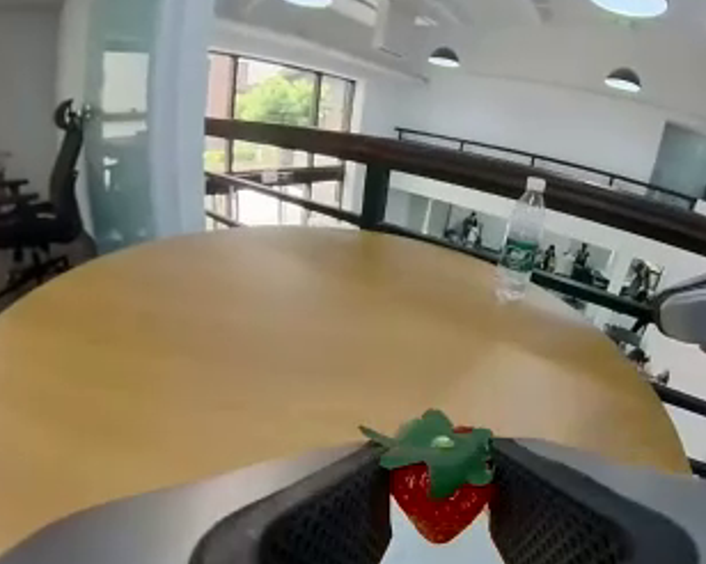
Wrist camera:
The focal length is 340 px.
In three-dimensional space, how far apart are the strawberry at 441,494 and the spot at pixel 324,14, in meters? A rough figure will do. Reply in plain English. The distance separating the strawberry at 441,494 and the spot at pixel 324,14 is roughly 5.6 meters.
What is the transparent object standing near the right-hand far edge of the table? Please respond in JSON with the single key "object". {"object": "plastic bottle"}
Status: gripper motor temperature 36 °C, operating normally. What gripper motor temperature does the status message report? 36 °C
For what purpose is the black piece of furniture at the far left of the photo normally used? Sitting on
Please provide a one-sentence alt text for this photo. A gripper holds a strawberry above a round wooden table beside a railing in a bright indoor space.
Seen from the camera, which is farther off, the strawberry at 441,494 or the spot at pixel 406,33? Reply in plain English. Between the strawberry at 441,494 and the spot at pixel 406,33, the object deeper in the scene is the spot at pixel 406,33.
